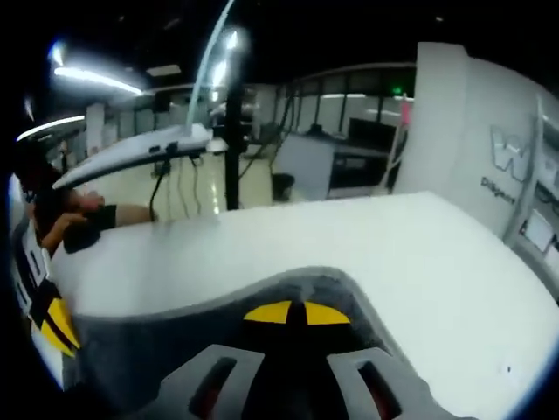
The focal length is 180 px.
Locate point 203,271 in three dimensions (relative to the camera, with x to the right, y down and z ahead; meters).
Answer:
(-0.097, 0.058, 0.180)

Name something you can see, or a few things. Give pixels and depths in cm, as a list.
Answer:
- towel [175, 341]: 9.6 cm

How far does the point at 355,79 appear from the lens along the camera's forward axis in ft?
9.37

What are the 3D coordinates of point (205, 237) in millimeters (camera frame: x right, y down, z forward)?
(-117, 26, 231)

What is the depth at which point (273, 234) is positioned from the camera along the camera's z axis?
0.26 meters

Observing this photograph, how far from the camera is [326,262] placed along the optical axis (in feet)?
0.72

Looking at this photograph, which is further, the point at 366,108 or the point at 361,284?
the point at 366,108

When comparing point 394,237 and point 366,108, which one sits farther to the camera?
point 366,108

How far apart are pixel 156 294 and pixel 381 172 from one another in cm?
244.4

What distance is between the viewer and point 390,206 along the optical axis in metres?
0.42

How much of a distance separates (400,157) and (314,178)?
46.39 inches

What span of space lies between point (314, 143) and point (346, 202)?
166.0 centimetres

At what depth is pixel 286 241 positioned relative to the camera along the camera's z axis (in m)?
0.25

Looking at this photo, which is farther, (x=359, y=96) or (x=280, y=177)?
(x=359, y=96)

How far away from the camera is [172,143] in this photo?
0.16 metres

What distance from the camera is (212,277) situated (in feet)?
0.58

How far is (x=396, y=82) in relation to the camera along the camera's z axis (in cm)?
220.5

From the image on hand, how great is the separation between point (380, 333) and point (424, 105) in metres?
2.52
